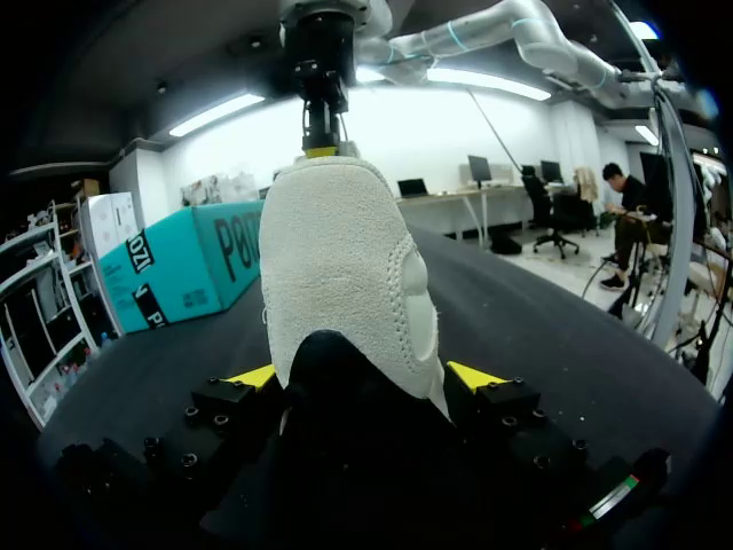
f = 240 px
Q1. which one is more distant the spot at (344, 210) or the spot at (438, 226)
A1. The spot at (438, 226).

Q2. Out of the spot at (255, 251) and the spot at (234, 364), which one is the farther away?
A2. The spot at (255, 251).

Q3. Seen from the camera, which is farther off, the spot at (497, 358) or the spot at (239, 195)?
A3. The spot at (239, 195).

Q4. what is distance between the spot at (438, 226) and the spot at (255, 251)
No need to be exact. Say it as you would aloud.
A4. Three thousand one hundred sixty-five millimetres.

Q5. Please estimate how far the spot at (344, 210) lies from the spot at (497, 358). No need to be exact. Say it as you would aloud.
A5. One hundred thirty-three millimetres.

